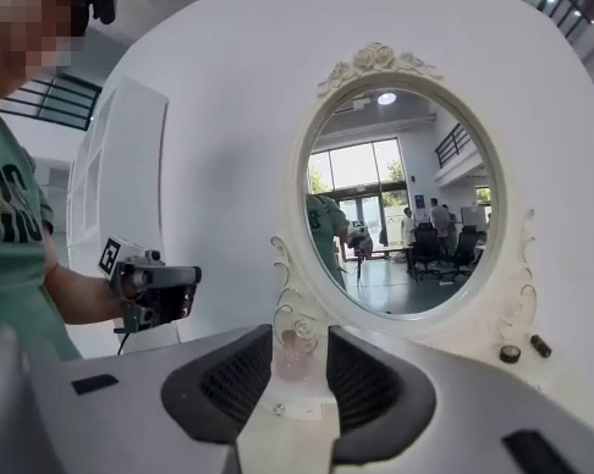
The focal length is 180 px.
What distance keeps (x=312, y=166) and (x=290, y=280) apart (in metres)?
0.282

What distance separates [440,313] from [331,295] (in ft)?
0.858

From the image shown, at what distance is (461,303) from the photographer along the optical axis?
12.58 inches

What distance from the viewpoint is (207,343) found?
0.072 meters

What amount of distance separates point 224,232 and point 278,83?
19.44 inches

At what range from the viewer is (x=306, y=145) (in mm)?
412

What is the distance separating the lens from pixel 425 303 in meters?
0.377

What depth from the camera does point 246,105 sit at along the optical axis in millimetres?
511

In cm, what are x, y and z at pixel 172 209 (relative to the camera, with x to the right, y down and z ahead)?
(-48.8, -10.9, 64.4)

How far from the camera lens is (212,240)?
0.572 m

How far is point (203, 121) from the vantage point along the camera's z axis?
1.903ft

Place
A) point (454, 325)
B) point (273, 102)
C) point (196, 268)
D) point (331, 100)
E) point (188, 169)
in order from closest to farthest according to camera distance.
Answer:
point (196, 268) < point (454, 325) < point (331, 100) < point (273, 102) < point (188, 169)

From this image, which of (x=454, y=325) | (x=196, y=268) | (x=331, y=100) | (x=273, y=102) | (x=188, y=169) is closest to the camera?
(x=196, y=268)

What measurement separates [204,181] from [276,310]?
1.572ft

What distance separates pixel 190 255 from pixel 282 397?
538mm

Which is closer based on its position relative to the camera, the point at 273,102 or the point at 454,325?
the point at 454,325

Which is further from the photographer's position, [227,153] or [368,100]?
[227,153]

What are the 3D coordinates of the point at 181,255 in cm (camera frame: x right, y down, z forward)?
(-43.7, 7.1, 63.1)

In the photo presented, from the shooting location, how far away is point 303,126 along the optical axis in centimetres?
40.5

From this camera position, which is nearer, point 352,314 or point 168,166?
point 352,314

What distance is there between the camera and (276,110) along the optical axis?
1.560 feet

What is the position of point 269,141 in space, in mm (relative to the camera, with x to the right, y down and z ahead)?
(-78, -273, 488)

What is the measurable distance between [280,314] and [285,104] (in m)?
0.582
